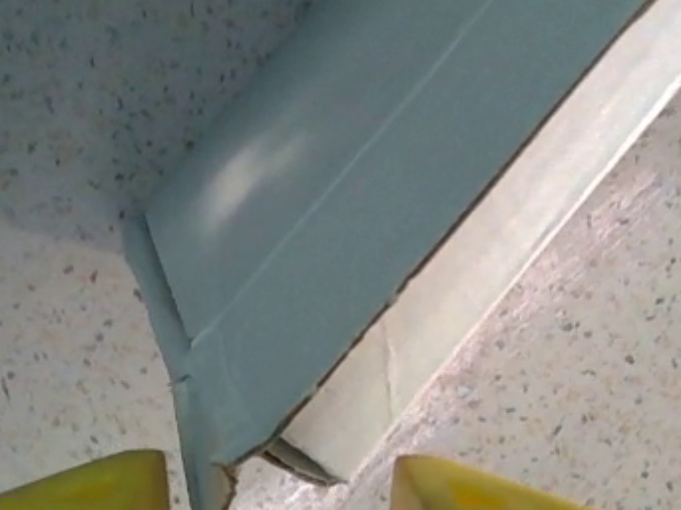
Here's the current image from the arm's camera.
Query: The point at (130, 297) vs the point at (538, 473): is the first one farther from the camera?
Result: No.
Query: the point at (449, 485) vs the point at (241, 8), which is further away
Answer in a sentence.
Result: My answer is the point at (241, 8).
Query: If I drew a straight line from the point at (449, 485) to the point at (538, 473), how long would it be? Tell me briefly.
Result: Around 19.6 cm.
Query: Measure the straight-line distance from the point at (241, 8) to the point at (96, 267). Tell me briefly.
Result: Somewhere around 8.9 cm.
